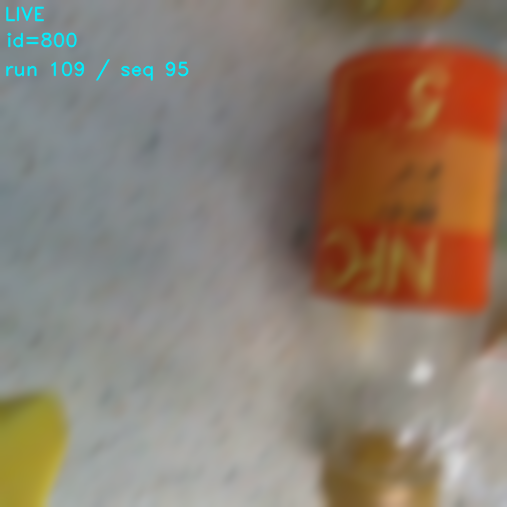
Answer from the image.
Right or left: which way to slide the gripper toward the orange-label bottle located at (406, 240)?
right
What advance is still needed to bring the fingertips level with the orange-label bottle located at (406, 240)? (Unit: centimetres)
5.0 centimetres
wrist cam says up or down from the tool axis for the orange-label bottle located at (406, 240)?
up
